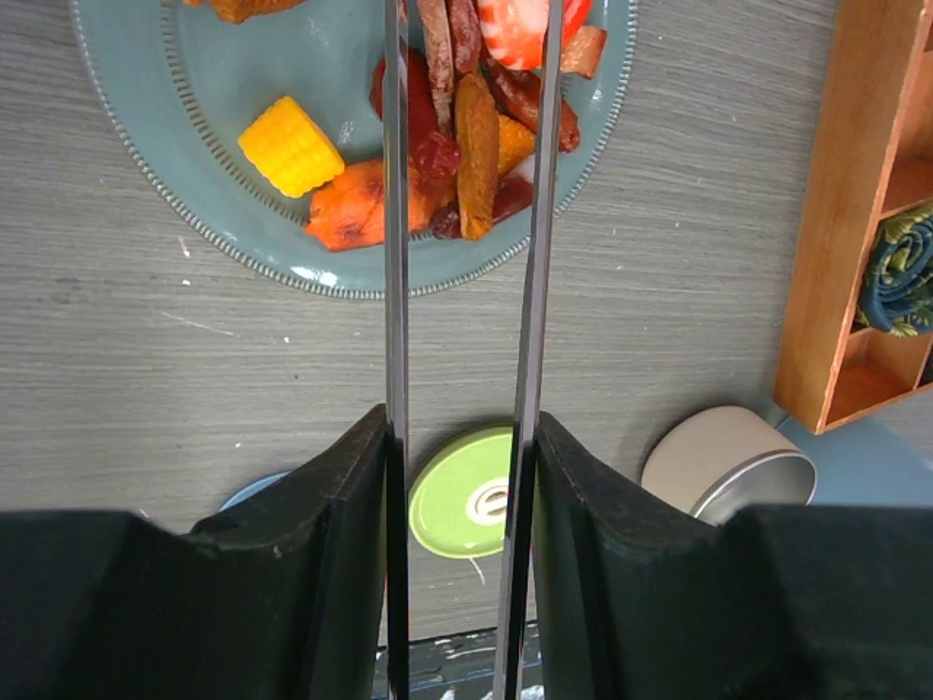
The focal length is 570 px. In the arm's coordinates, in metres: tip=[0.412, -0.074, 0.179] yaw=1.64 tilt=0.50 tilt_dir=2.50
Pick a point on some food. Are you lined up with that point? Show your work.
Food: pixel (286, 146)
Where the gripper would land: (363, 250)
Offset right in the image ≈ -0.029 m
Offset up in the image ≈ 0.050 m
Image right, in the arm's axes = (cos(yaw), sin(yaw)) = (cos(1.64), sin(1.64)) = (-0.069, 0.998)
Image up, in the arm's axes = (-sin(yaw), cos(yaw)) = (-0.998, -0.069)
Move = offset right * image right + offset up * image up = -0.029 * (-0.069, 0.998) + 0.050 * (-0.998, -0.069) = (-0.048, -0.032) m
New position = tip + move = (0.412, -0.074) + (-0.048, -0.032) = (0.364, -0.106) m
Distance to move = sqrt((-0.048)^2 + (-0.032)^2) = 0.058 m
Lined up (within 0.02 m)? 0.058 >= 0.02, so no
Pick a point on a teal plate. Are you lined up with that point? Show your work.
Teal plate: pixel (182, 79)
Where the gripper would land: (363, 250)
Offset right in the image ≈ -0.062 m
Offset up in the image ≈ 0.072 m
Image right, in the arm's axes = (cos(yaw), sin(yaw)) = (cos(1.64), sin(1.64)) = (-0.069, 0.998)
Image up, in the arm's axes = (-sin(yaw), cos(yaw)) = (-0.998, -0.069)
Move = offset right * image right + offset up * image up = -0.062 * (-0.069, 0.998) + 0.072 * (-0.998, -0.069) = (-0.068, -0.067) m
New position = tip + move = (0.412, -0.074) + (-0.068, -0.067) = (0.344, -0.141) m
Distance to move = sqrt((-0.068)^2 + (-0.067)^2) = 0.095 m
Lined up (within 0.02 m)? 0.095 >= 0.02, so no
